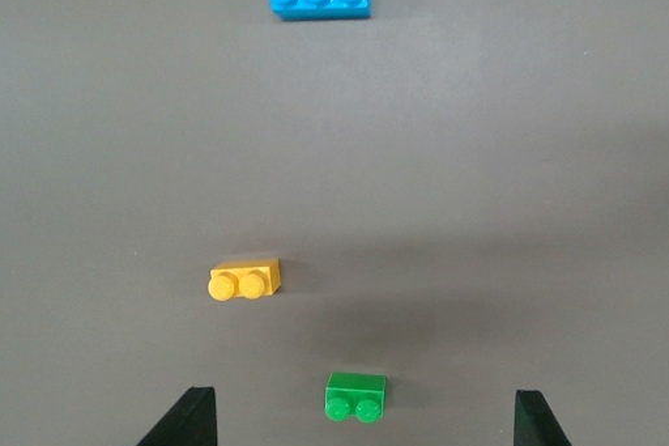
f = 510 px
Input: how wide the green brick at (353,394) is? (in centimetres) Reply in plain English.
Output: Close to 4.2 cm.
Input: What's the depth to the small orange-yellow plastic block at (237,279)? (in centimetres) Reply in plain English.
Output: The depth is 52.2 cm.
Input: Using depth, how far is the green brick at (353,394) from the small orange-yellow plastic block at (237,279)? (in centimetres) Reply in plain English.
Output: Straight line: 17.6 cm.
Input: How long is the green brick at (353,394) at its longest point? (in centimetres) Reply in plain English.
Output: 6.4 cm, roughly.
